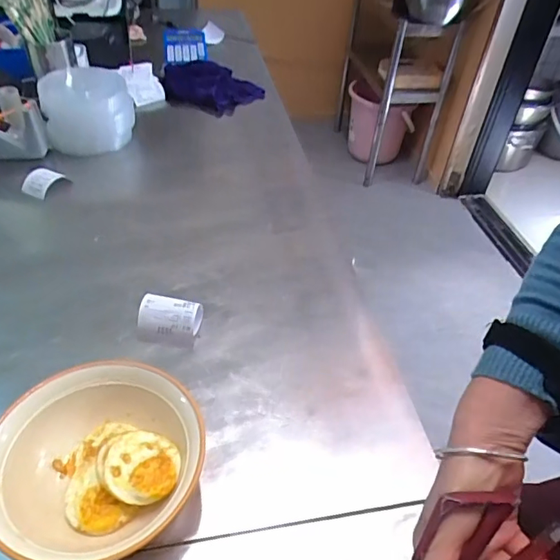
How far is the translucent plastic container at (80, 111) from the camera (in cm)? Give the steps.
Opposite edges: (41, 111), (135, 111)
Actual span: about 19.6 cm
Span in the image = 135 - 41 = 94 px
Focal length: about 510 px
Depth = focal length * actual span / span in the image = 510 * 19.6 / 94 = 106.3 cm
